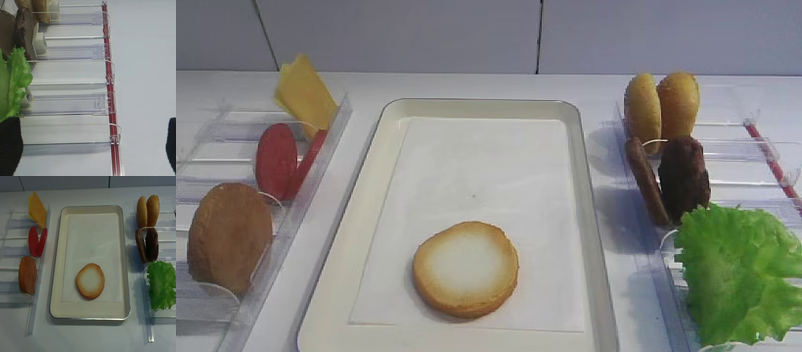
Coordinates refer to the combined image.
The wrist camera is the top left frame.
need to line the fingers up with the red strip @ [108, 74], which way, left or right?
right

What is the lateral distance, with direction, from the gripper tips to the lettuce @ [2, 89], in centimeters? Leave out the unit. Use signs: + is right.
-9.8

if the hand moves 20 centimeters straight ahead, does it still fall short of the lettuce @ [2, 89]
no

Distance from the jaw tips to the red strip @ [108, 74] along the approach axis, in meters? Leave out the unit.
0.246

